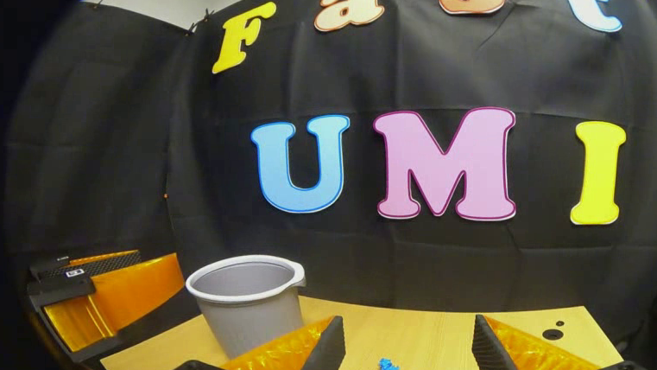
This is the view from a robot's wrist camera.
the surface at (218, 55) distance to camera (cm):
86.3
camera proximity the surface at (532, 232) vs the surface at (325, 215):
surface at (532, 232)
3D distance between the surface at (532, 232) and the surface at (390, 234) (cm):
34.6
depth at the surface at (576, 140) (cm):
42.9
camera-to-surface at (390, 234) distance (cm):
65.0
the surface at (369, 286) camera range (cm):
69.7
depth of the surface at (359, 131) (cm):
66.8
